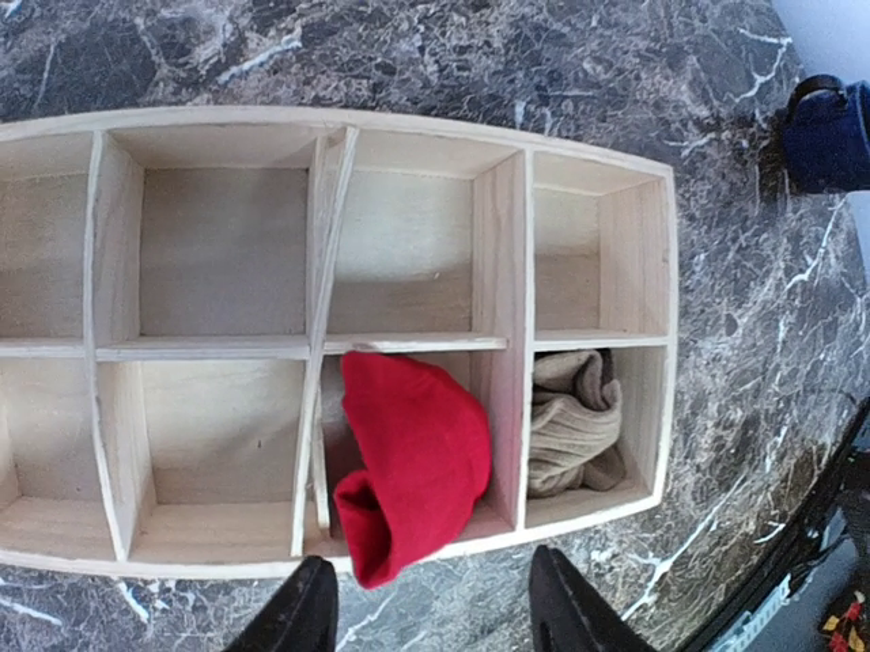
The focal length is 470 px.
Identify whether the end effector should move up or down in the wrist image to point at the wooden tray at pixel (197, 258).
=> In the picture, up.
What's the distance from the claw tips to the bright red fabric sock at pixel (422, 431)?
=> About 5.8 cm straight-line.
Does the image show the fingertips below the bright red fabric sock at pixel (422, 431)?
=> Yes.
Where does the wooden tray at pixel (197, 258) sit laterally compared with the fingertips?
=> Approximately 9.5 cm left.
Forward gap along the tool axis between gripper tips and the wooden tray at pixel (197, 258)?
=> Estimated 11.1 cm.
